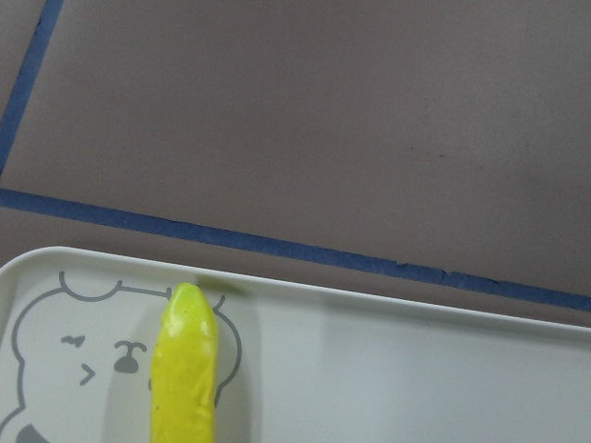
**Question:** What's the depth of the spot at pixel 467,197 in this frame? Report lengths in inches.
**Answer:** 11 inches

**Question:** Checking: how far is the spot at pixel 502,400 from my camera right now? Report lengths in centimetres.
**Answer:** 26 centimetres

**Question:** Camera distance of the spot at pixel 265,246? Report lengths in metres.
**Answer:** 0.26 metres

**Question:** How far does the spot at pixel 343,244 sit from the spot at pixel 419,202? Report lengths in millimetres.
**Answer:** 58 millimetres

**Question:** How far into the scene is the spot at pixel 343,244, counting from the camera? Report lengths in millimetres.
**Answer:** 264 millimetres

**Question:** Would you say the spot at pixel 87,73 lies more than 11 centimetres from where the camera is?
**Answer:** Yes

